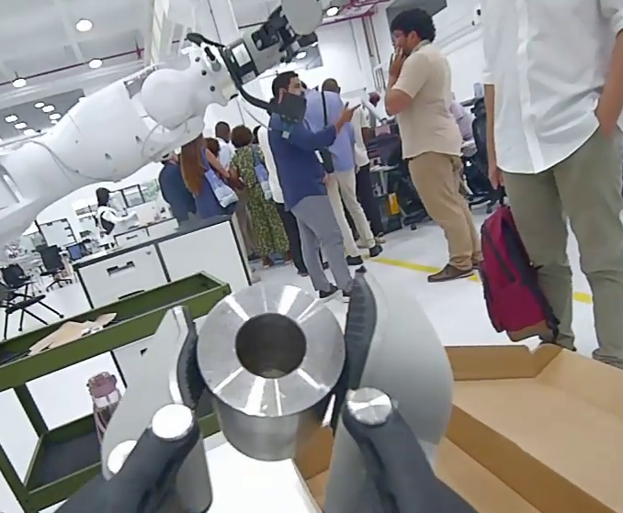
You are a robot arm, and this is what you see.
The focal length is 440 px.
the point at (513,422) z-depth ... 0.502 m
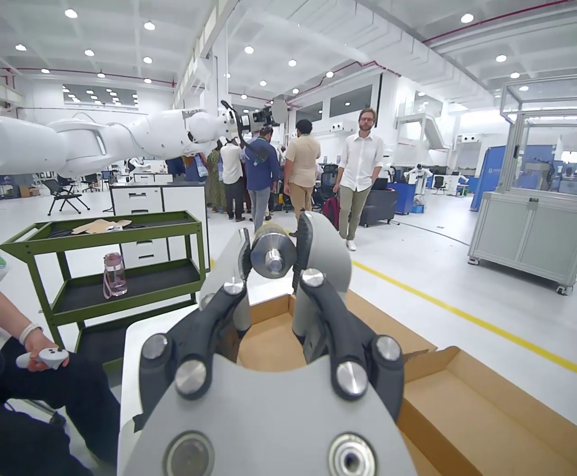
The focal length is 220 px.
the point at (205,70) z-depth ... 4.753 m
